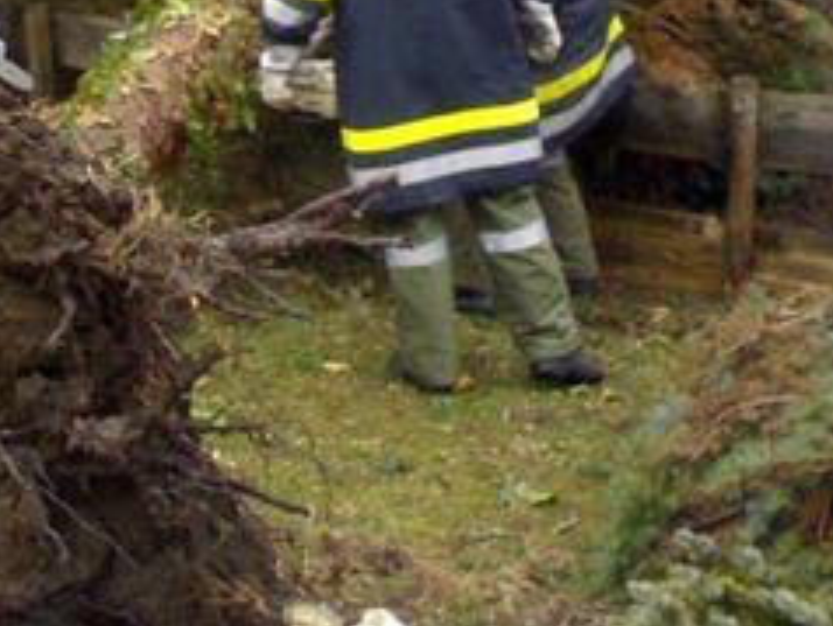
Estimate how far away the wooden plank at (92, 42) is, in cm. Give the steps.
Edges: (54, 29), (126, 29)
Physical size ≈ 29.3 cm
Size in the image = 126 − 54 = 72 px
Focal length ≈ 2050 px
Distance from the camera = focal length × physical size / size in the image = 2050 × 29.3 / 72 = 834.2 cm
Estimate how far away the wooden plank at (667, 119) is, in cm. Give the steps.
Edges: (627, 111), (728, 128)
Physical size ≈ 34.8 cm
Size in the image = √((728 − 627)² + (128 − 111)²) = 102 px
Distance from the camera = focal length × physical size / size in the image = 2050 × 34.8 / 102 = 699.4 cm
